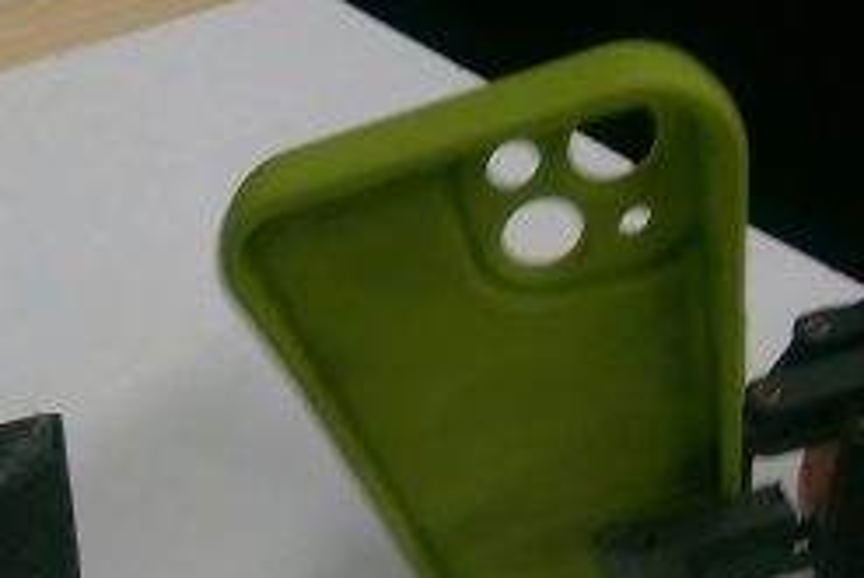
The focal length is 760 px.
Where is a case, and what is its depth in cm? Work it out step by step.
Position in the image: (512, 376)
Endpoints: (331, 432), (742, 295)
Size in the image = √((742 − 331)² + (432 − 295)²) = 433 px
True size ≈ 7.3 cm
Distance = focal length × true size / size in the image = 760 × 7.3 / 433 = 12.8 cm
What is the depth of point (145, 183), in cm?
32.4
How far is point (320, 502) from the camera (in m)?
0.24
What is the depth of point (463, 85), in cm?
44.9
